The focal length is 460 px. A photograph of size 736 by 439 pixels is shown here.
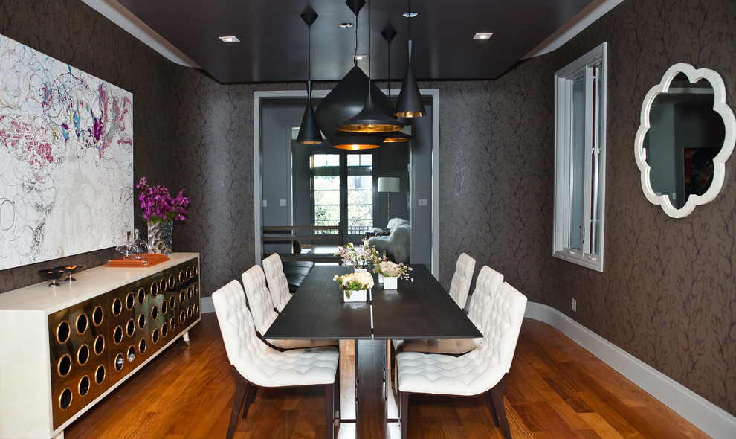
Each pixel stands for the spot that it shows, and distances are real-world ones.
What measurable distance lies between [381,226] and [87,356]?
7182 mm

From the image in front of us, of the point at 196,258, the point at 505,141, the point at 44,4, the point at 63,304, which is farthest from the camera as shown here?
the point at 505,141

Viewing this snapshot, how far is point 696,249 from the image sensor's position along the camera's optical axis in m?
2.79

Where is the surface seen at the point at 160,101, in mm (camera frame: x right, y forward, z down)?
(-2196, 4883, -1245)

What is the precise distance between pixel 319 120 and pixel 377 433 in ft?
6.15

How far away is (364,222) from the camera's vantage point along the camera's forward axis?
31.3 feet

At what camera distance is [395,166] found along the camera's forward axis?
9.55 metres

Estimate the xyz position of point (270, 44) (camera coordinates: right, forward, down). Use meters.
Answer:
(-0.81, 3.87, -1.47)

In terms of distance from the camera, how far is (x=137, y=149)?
4340mm

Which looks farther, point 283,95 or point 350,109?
point 283,95

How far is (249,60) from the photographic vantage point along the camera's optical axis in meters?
4.33

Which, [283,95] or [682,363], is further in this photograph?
[283,95]

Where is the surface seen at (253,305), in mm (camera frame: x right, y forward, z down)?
(-733, 2969, 552)

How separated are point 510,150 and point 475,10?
2.35 meters

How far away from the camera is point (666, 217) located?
3.05m

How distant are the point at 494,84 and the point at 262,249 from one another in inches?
132

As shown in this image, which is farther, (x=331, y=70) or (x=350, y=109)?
(x=331, y=70)

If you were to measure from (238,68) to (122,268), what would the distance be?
225cm

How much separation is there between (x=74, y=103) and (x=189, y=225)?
7.61 ft

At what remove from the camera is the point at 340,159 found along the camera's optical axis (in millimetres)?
9422

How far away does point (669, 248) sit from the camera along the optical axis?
303 centimetres

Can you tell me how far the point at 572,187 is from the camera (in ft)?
15.1

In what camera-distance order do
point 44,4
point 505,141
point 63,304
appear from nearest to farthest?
point 63,304
point 44,4
point 505,141
